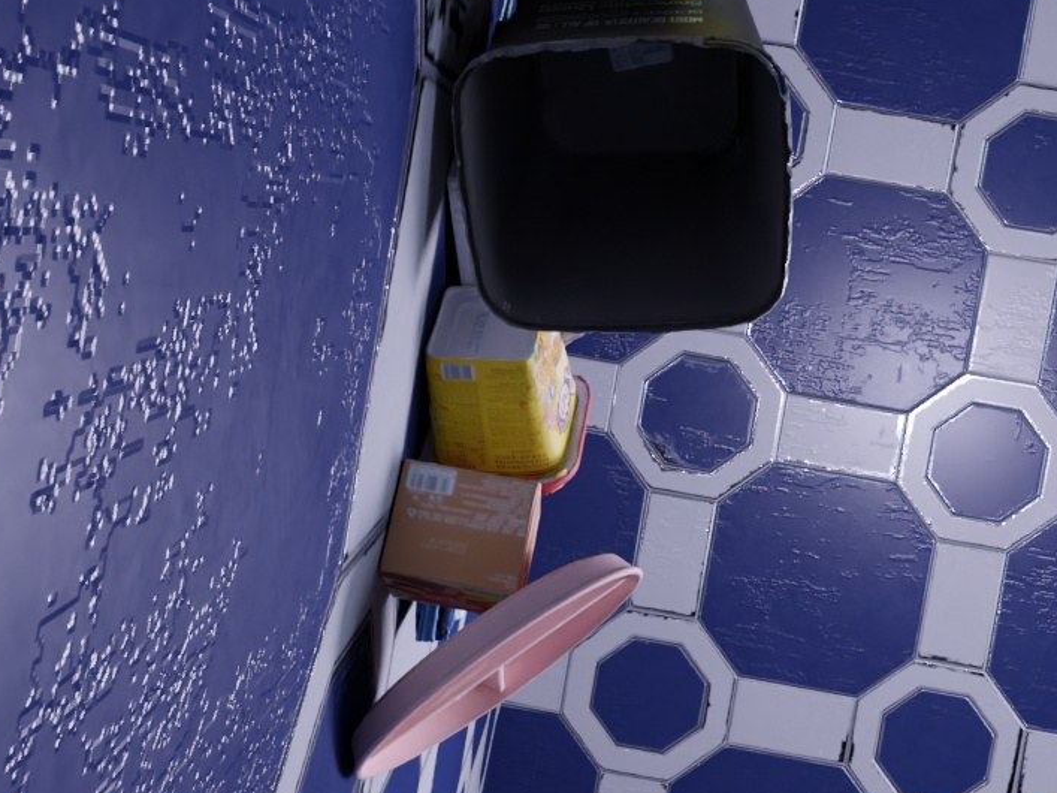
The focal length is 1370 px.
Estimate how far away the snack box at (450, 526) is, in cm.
92.9
